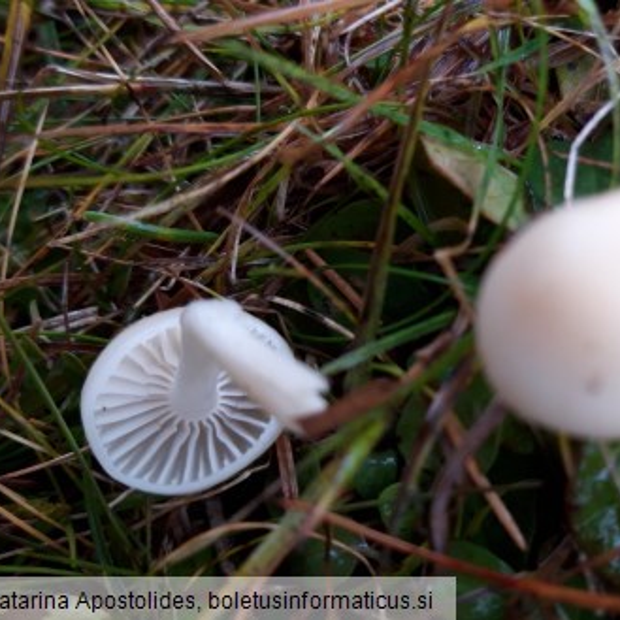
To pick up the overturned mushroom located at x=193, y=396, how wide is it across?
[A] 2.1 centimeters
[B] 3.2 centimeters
[A] 2.1 centimeters
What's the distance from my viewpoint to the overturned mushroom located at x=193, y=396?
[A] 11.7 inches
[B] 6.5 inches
[B] 6.5 inches
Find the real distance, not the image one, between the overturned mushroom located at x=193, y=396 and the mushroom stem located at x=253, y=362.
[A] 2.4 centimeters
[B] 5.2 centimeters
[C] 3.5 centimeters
[A] 2.4 centimeters
